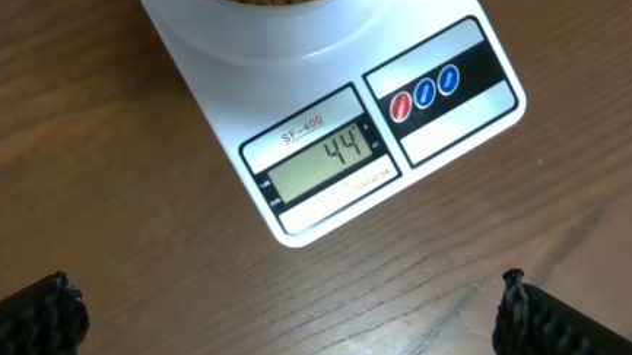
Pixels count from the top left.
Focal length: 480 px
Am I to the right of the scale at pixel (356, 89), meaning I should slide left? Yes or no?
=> No
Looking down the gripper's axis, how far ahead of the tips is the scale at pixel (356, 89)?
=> Approx. 16.0 cm
